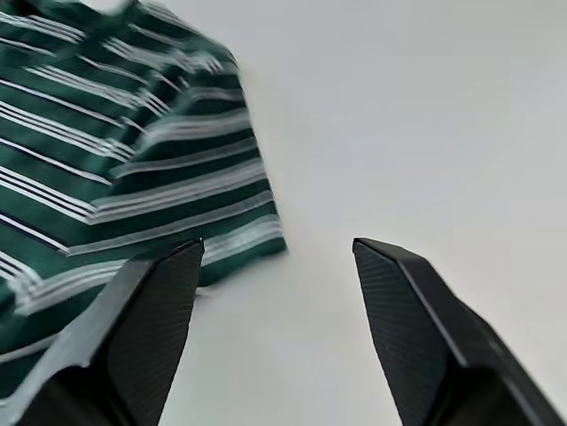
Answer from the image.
Question: Can you tell if the spot at <41, 74> is more than 8 centimetres away from the camera?
[1] Yes
[2] No
Answer: 1

Question: In this photo, does the spot at <171, 358> lie less than 11 centimetres from the point the shot was taken from?
[1] No
[2] Yes
Answer: 2

Question: Estimate the distance between the camera and the spot at <84, 112>.
[1] 36 centimetres
[2] 17 centimetres
[3] 8 centimetres
Answer: 2

Question: Compute the depth of the spot at <175, 252> in camera coordinates.
[1] 34 centimetres
[2] 8 centimetres
[3] 17 centimetres
Answer: 2

